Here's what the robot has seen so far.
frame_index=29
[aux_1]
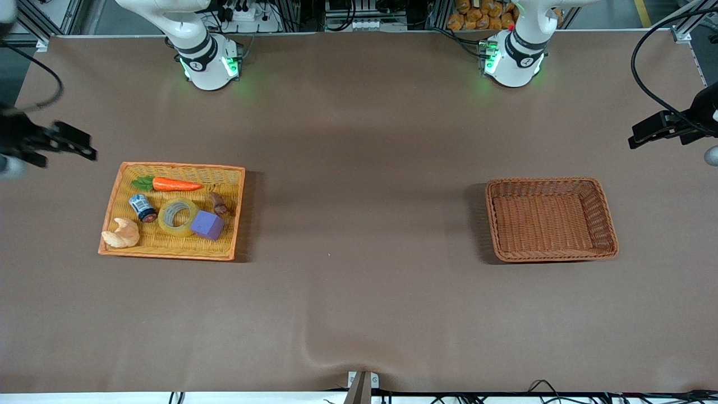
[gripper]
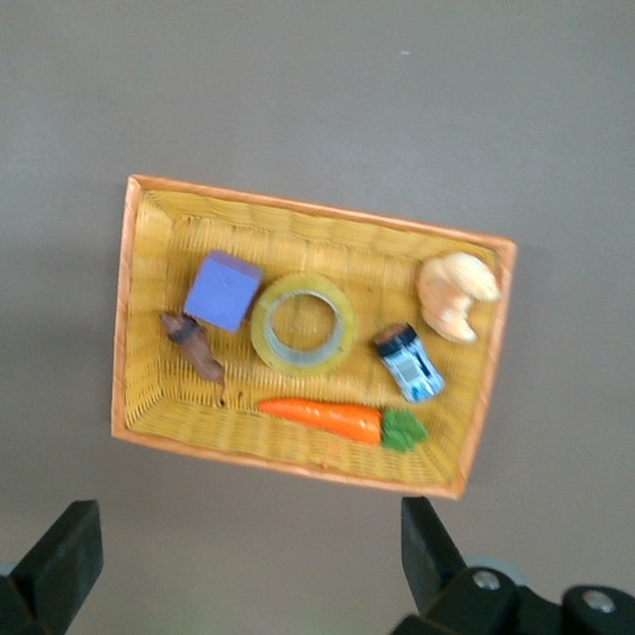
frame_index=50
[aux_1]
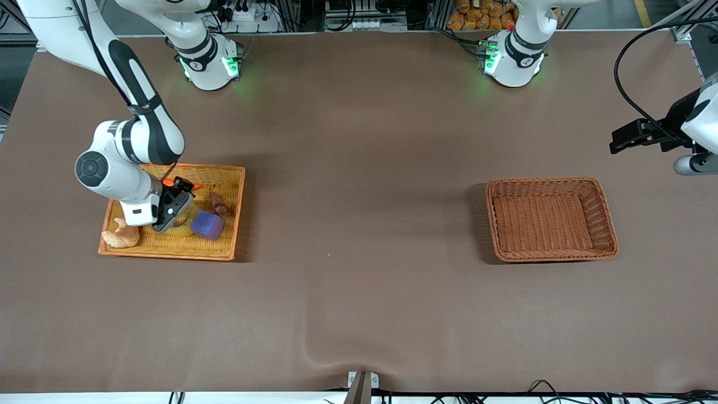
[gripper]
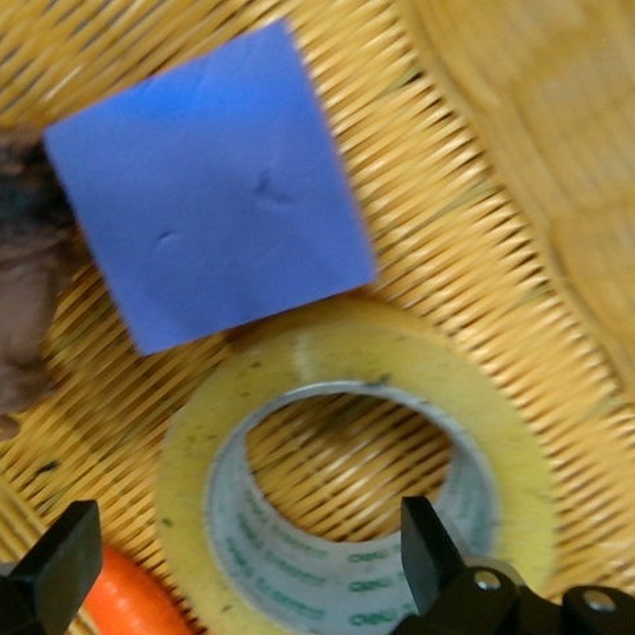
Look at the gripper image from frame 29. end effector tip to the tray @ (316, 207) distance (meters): 0.376
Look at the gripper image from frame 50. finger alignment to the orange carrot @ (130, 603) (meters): left 0.047 / down 0.048
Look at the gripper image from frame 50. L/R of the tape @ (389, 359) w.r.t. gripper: right
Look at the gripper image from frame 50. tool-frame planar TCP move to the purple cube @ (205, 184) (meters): left 0.007 / up 0.094
